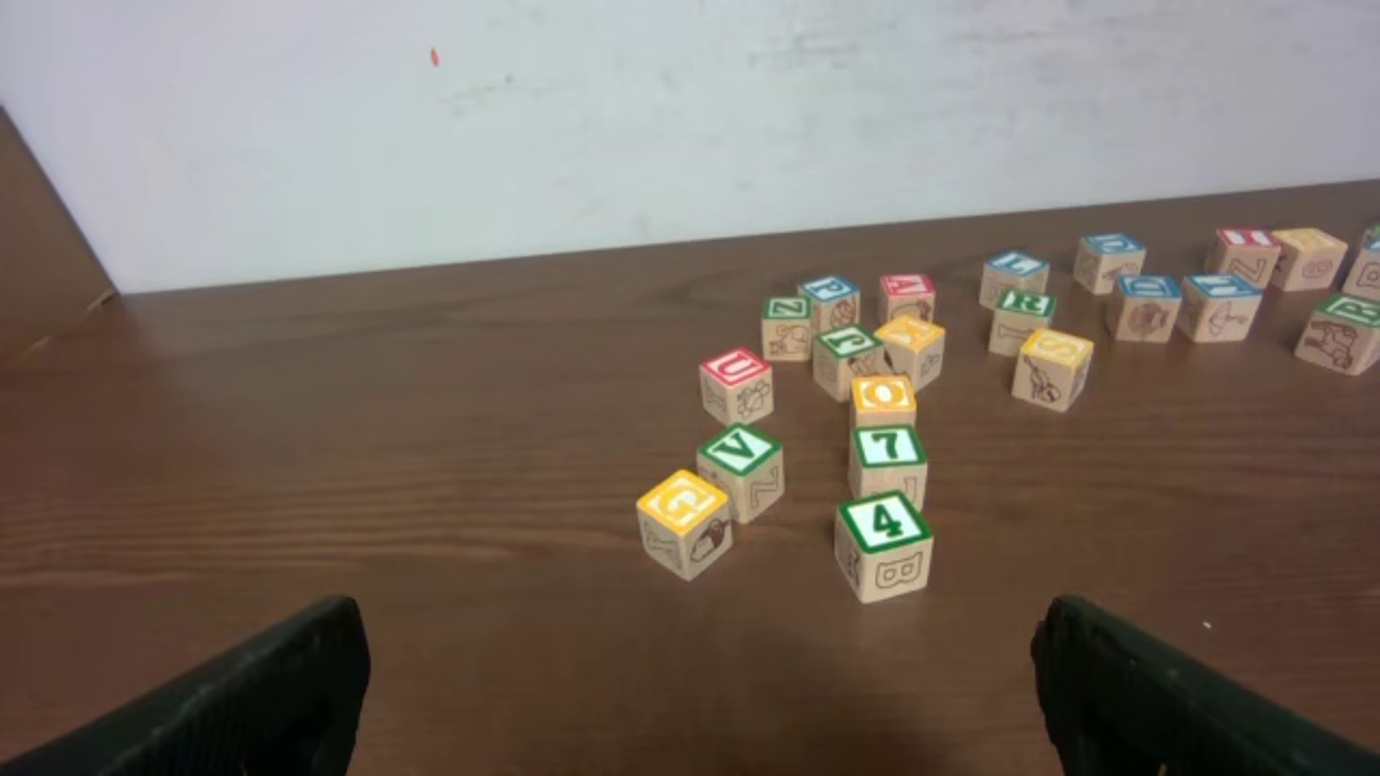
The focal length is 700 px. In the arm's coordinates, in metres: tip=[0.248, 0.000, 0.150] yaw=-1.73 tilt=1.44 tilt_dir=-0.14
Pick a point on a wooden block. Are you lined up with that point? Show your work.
Wooden block: pixel (682, 507)
Spot straight below the gripper: below the image
Offset right in the image ≈ -0.017 m
Offset up in the image ≈ 0.161 m
Image right, in the arm's axes = (cos(yaw), sin(yaw)) = (cos(-1.73), sin(-1.73)) = (-0.159, -0.987)
Image up, in the arm's axes = (-sin(yaw), cos(yaw)) = (0.987, -0.159)
Move = offset right · image right + offset up · image up = -0.017 · (-0.159, -0.987) + 0.161 · (0.987, -0.159) = (0.162, -0.009) m
New position = tip + move = (0.248, 0.000) + (0.162, -0.009) = (0.410, -0.009) m
Length of the move = √(0.162² + (-0.009)²) = 0.162 m
Lined up (within 0.02 m)? 0.162 ≥ 0.02, so no
